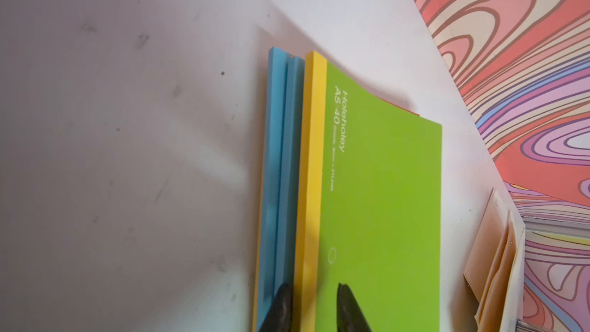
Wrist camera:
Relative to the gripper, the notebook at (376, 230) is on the right.
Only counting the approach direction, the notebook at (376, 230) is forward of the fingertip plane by 0.04m.
